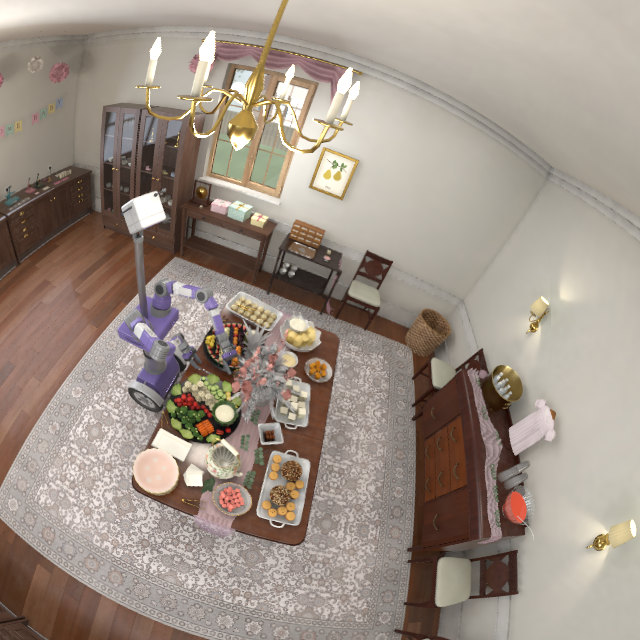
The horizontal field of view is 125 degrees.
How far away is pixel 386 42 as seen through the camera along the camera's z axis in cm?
130.9

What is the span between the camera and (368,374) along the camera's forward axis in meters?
3.343

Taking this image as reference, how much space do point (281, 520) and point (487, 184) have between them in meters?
3.664

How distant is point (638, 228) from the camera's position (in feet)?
3.870

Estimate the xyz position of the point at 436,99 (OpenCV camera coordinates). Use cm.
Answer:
(119.4, -226.0, 225.0)

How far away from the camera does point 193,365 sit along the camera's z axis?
5.835 ft

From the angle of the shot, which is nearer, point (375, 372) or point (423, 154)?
point (423, 154)

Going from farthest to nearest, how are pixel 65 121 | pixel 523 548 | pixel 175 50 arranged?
1. pixel 65 121
2. pixel 175 50
3. pixel 523 548

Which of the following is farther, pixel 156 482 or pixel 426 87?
pixel 426 87

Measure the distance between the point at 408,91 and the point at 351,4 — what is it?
1831 mm

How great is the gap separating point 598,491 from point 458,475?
1117 mm

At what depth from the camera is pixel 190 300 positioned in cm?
320.4

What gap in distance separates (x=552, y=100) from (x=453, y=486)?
8.502 ft

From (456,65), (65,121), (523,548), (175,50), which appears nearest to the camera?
(456,65)

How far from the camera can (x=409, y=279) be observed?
12.315 ft

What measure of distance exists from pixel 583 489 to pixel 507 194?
3.075 meters

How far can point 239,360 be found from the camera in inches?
72.99

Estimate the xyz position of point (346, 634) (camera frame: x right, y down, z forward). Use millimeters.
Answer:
(204, 2424, 1318)

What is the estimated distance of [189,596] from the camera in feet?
4.131

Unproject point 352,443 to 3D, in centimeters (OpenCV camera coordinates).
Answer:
(31.3, 118.8, 264.6)

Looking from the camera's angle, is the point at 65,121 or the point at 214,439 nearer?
the point at 214,439

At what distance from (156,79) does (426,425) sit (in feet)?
16.840

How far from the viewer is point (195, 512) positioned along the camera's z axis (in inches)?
47.65
